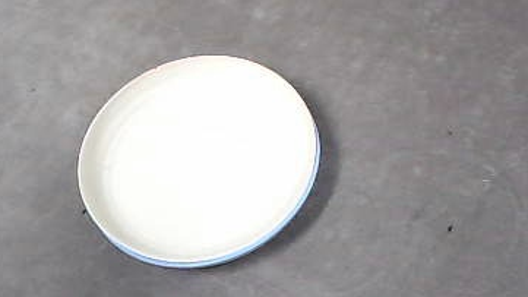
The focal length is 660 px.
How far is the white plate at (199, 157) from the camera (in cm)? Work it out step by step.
Actual span: about 19.7 cm
Opposite edges: (95, 223), (302, 99)
Span in the image = sqrt((302 - 95)^2 + (223 - 99)^2) = 241 px
Depth = focal length * actual span / span in the image = 660 * 19.7 / 241 = 54.0 cm
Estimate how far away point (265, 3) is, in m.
0.66
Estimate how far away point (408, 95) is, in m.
0.55
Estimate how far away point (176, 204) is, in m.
0.54
